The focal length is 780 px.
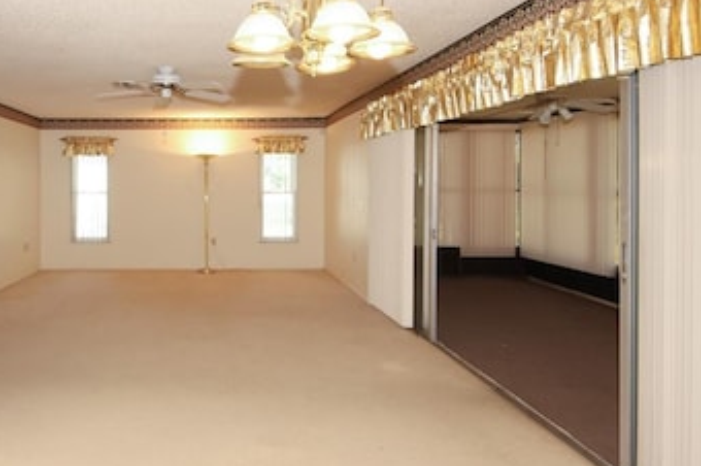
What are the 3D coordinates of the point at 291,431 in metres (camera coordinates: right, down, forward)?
(-0.33, 1.13, 4.33)

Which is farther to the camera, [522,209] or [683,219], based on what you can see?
[522,209]

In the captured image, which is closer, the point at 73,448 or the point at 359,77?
the point at 73,448

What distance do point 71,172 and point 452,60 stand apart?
8.32m

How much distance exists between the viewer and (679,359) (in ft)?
10.5

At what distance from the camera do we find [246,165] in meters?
12.8

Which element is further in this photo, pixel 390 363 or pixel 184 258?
pixel 184 258

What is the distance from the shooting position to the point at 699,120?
3.11 metres

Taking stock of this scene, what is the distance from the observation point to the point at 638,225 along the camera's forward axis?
140 inches

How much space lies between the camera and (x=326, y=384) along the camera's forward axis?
5463 millimetres

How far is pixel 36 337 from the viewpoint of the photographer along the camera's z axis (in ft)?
22.7

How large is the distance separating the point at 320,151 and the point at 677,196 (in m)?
9.86

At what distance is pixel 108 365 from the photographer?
5.83 m

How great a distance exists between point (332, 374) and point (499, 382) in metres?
1.19

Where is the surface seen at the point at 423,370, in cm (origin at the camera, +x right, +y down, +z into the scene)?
(55, 105, 601)

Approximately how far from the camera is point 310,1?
2.51 metres

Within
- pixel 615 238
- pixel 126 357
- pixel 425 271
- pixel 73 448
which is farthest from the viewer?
pixel 615 238

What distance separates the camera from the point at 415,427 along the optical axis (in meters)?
4.49

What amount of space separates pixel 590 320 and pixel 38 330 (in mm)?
5699

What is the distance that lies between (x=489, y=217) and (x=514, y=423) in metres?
8.86

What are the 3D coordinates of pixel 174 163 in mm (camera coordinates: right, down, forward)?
(-2902, -1130, 12682)

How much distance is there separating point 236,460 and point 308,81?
5.44m

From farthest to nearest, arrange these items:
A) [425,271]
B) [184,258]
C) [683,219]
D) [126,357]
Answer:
1. [184,258]
2. [425,271]
3. [126,357]
4. [683,219]
